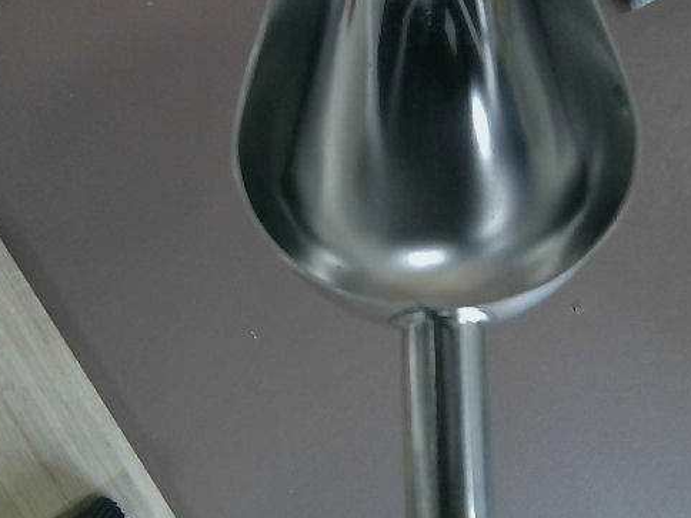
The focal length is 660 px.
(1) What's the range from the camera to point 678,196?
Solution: around 0.393 m
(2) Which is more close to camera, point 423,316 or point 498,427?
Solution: point 423,316
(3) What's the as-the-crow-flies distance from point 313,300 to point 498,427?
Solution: around 0.138 m
